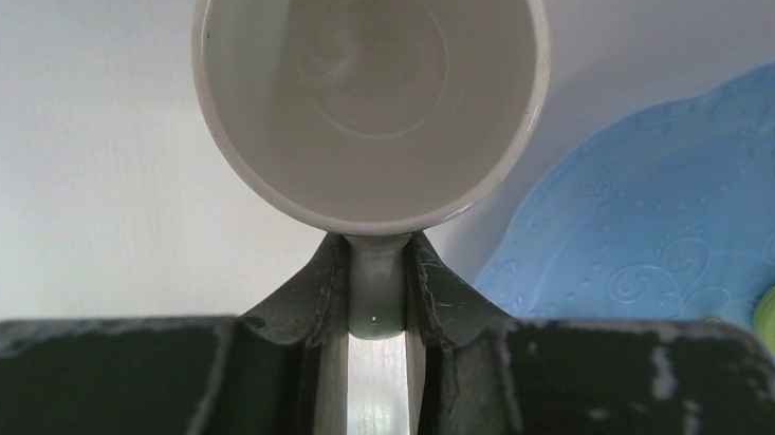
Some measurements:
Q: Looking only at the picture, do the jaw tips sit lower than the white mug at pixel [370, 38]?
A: yes
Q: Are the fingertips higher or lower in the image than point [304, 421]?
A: higher
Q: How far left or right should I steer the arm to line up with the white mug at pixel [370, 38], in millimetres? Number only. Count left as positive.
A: 2
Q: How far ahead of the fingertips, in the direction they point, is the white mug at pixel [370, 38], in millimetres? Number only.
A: 35
